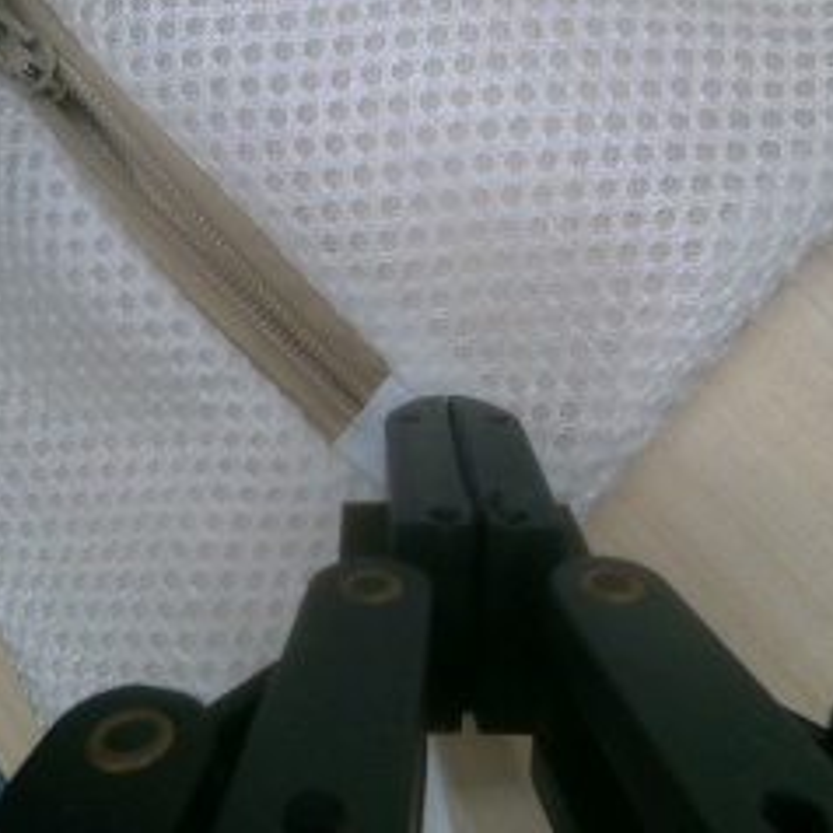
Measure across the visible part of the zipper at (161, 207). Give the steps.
Physical size ≈ 1.5 cm
Opposite edges: (132, 236), (202, 168)
Size in pixels = √((202 − 132)² + (236 − 168)²) = 98 px
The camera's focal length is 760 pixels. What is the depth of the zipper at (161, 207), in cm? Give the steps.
Distance from the camera = focal length × physical size ÷ size in pixels = 760 × 1.5 ÷ 98 = 11.6 cm
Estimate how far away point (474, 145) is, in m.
0.11
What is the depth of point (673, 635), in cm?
6.1
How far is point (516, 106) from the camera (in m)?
0.11
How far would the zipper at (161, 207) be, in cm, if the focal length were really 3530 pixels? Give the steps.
Distance from the camera = focal length × physical size ÷ size in pixels = 3530 × 1.5 ÷ 98 = 54.0 cm
